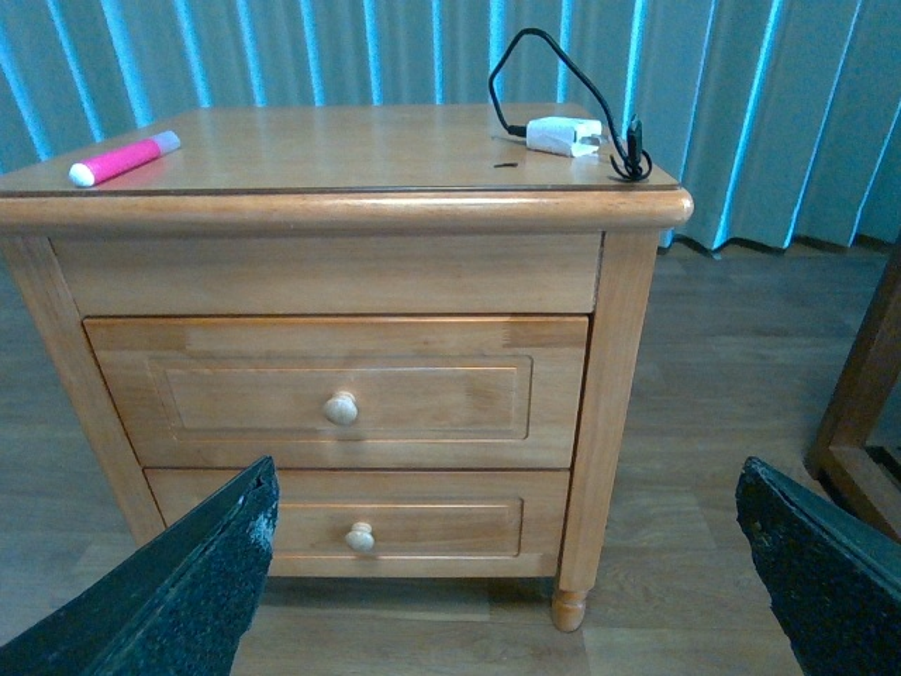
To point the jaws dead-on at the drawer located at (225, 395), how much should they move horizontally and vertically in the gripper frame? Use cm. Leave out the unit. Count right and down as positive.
-18.9, 18.8
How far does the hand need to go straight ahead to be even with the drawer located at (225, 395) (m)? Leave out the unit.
0.288
